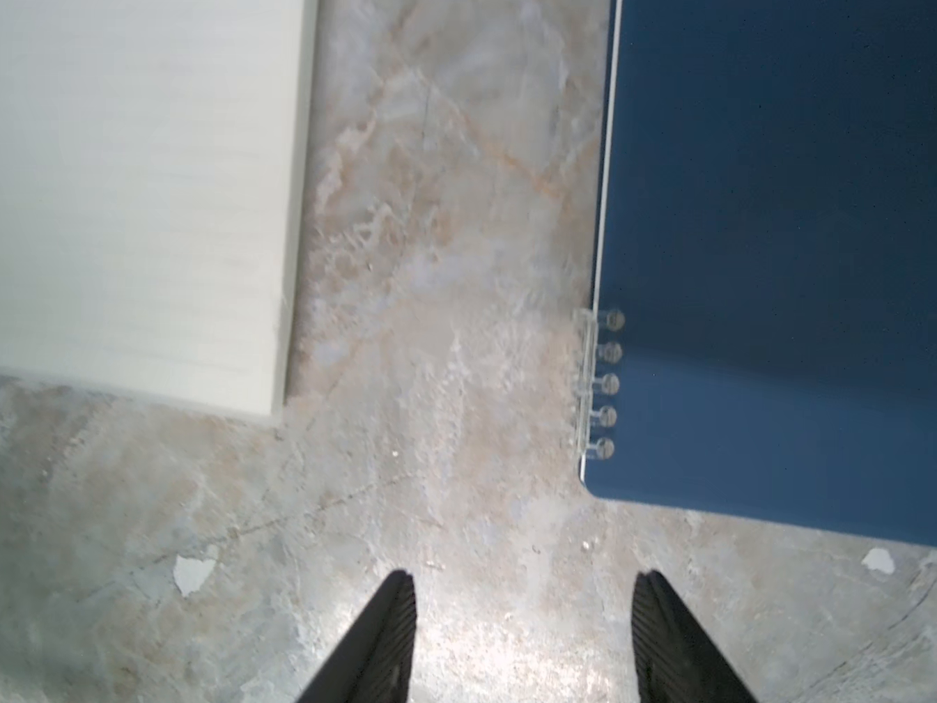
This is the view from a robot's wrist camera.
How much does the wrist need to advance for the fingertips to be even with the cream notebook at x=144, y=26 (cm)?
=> 14.5
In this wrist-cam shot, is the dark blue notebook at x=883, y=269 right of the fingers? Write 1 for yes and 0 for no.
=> 1
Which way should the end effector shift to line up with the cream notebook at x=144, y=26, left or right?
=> left
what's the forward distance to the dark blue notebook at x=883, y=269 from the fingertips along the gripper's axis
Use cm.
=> 6.9
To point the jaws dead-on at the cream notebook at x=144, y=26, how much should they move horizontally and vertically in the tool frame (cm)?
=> left by 14.3 and up by 10.6
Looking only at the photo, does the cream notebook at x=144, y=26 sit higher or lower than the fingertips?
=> higher
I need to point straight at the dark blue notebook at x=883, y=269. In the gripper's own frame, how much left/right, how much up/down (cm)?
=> right by 10.7 and up by 4.2
